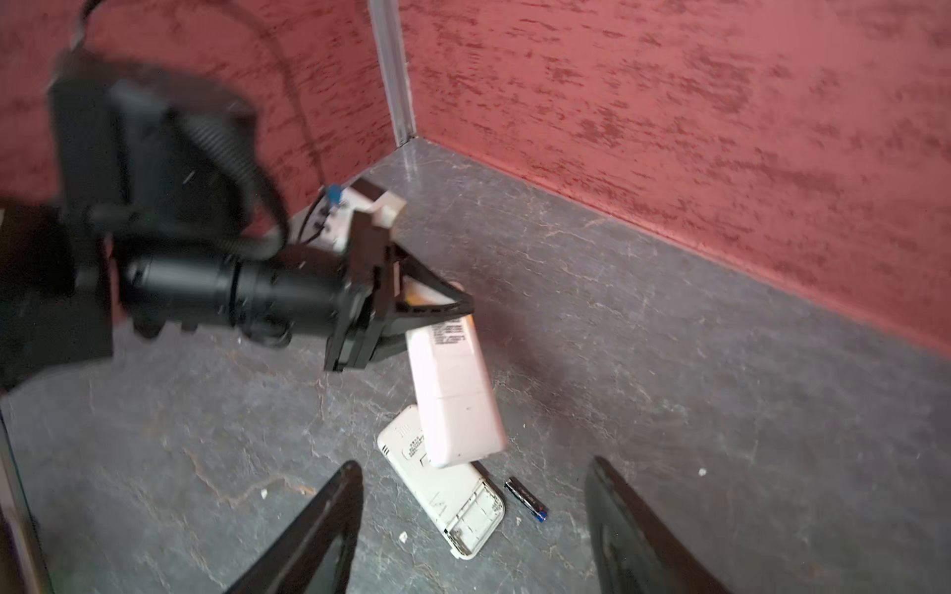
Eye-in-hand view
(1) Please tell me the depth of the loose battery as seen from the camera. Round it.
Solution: 30 centimeters.
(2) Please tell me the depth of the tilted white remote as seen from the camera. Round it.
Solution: 22 centimeters.
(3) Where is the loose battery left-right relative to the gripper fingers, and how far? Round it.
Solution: 5 centimeters to the right.
